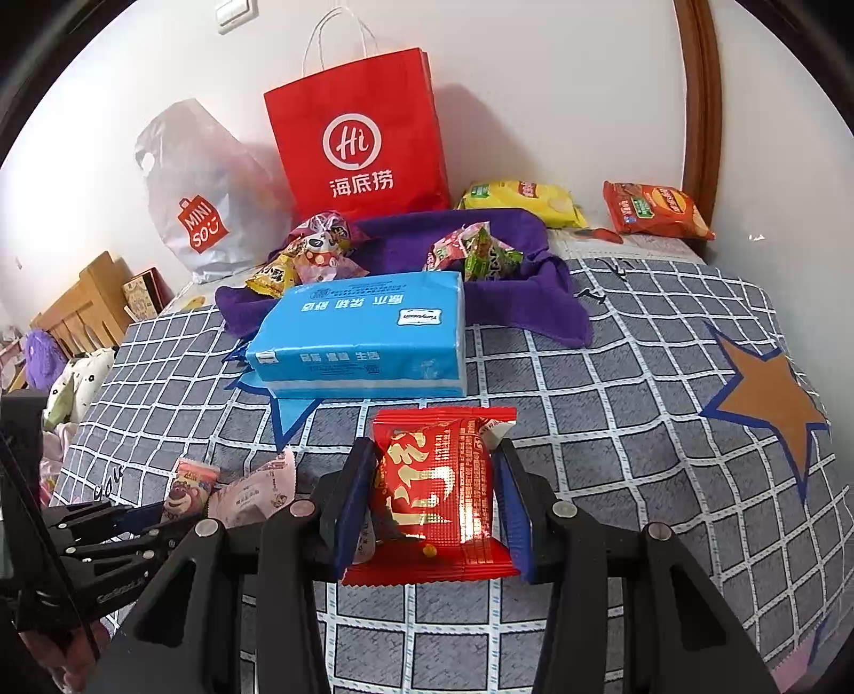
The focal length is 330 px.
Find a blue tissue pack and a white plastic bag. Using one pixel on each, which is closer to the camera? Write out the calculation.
Blue tissue pack: pixel (363, 326), depth ≈ 20.7 cm
White plastic bag: pixel (203, 203), depth ≈ 36.7 cm
Compare the depths: 20.7 < 36.7
Closer to the camera: blue tissue pack
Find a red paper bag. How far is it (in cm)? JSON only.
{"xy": [358, 139], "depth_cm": 35.5}
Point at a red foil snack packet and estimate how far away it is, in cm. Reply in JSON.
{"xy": [433, 481], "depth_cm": 9.5}
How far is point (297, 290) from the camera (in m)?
0.255
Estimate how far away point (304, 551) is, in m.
0.062
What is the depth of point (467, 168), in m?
0.478
